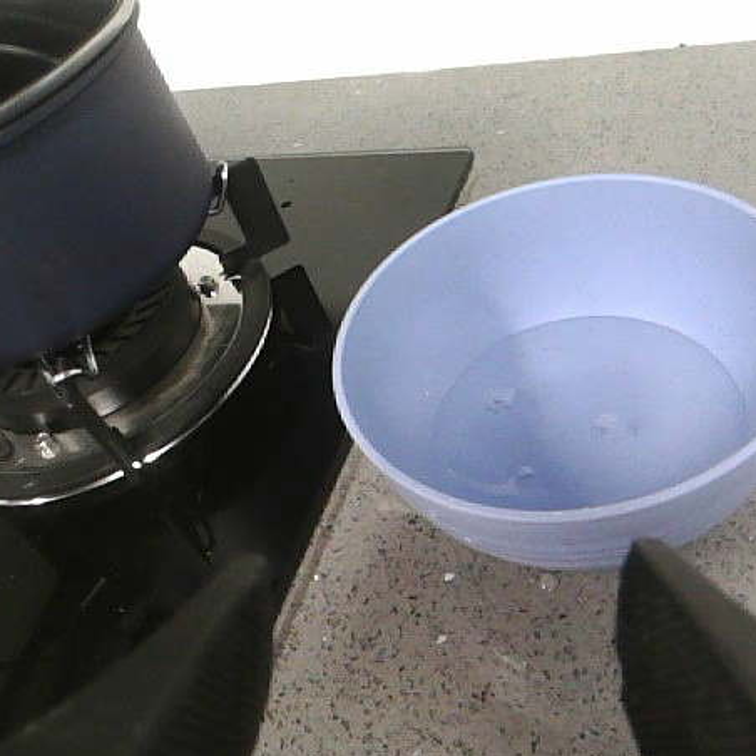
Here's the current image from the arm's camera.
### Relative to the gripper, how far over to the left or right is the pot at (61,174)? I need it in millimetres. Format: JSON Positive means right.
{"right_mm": -129}

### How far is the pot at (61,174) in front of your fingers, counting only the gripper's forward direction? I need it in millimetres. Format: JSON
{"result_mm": 191}

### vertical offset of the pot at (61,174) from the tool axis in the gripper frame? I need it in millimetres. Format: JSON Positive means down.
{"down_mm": -39}

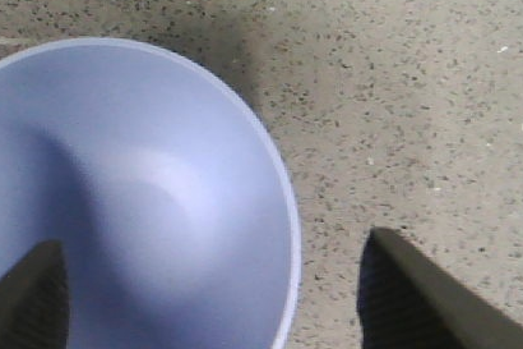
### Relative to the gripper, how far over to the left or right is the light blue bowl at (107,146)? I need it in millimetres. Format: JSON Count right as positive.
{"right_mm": -48}

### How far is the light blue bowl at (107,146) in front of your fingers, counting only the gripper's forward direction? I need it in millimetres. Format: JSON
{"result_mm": 162}

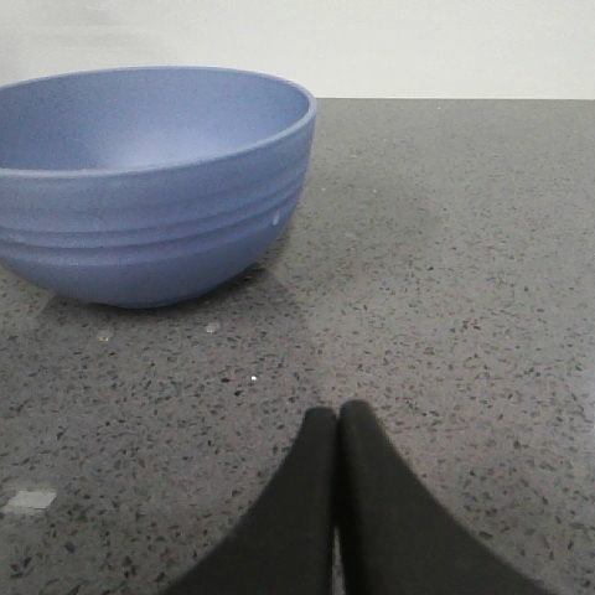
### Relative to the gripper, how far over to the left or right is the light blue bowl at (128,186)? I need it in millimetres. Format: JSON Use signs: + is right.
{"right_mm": -63}

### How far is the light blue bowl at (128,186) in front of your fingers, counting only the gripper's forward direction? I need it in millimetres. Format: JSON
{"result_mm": 84}

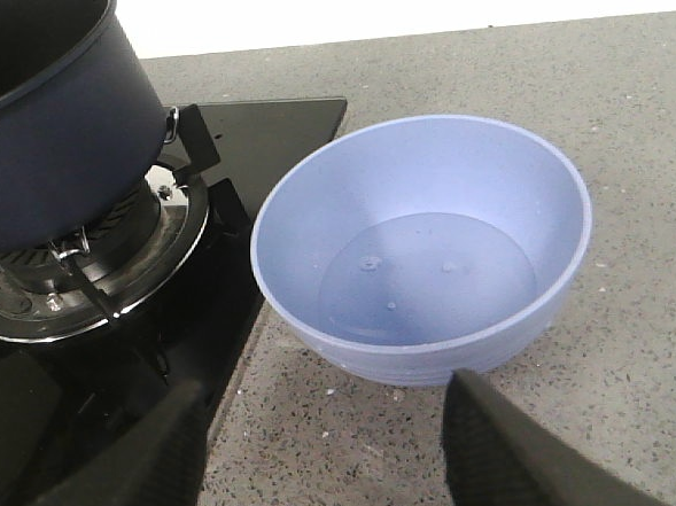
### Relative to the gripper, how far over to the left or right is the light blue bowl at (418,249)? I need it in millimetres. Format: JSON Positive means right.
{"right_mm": 53}

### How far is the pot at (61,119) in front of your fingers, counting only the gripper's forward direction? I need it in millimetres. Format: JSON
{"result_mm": 191}

